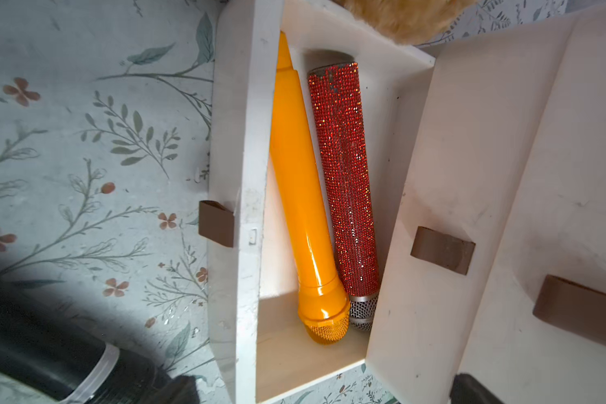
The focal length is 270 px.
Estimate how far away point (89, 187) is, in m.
0.166
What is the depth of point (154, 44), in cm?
16.7
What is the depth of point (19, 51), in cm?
13.7
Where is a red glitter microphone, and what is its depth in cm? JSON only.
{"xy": [334, 86], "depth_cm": 19.5}
